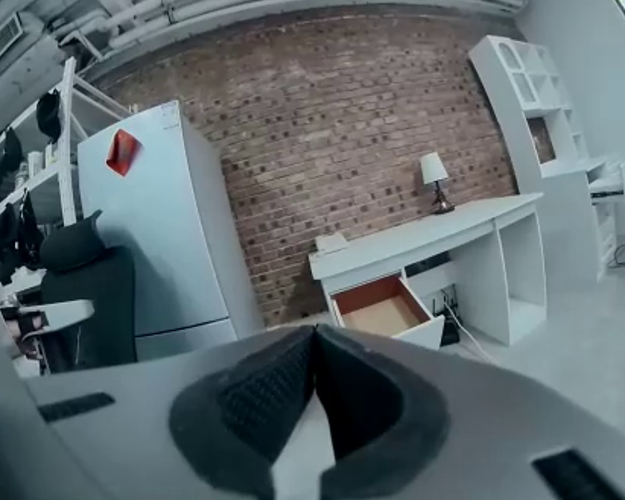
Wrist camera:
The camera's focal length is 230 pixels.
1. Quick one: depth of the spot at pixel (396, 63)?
127 cm.
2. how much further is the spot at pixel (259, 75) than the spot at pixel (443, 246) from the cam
38 cm.
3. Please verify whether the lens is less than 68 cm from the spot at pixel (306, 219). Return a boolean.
False
